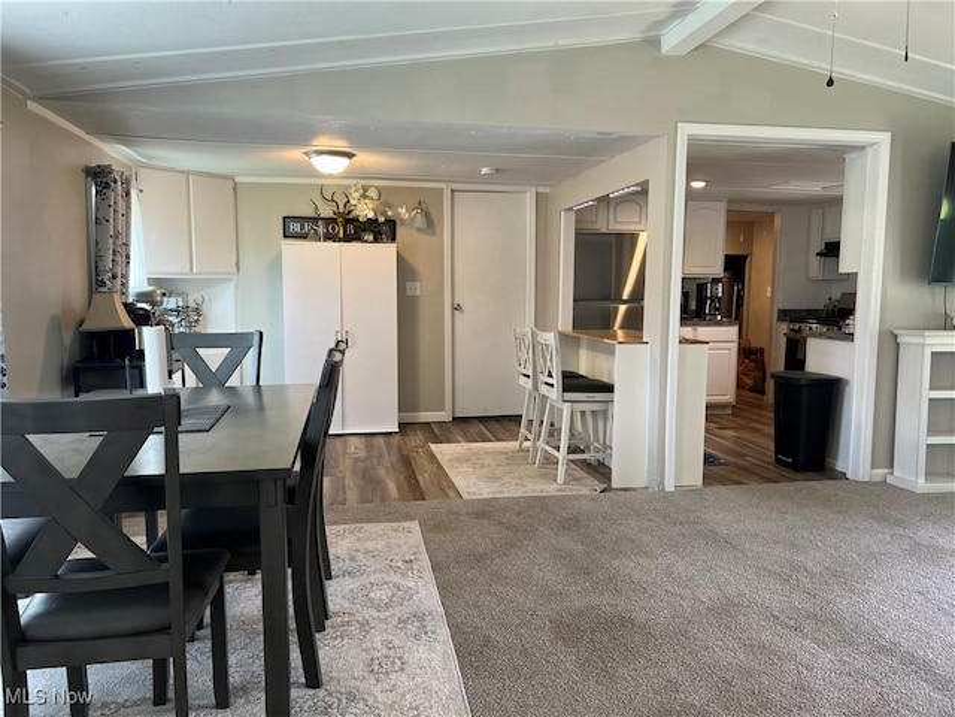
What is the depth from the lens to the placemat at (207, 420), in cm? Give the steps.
Edge pixels: (180, 412), (229, 408)
Real size parallel to the image plane ≈ 16.3 cm
Apparent size = √((229 - 180)² + (412 - 408)²) = 49 px
Focal length ≈ 640 px
Depth = focal length · real size / apparent size = 640 · 16.3 / 49 = 212.9 cm
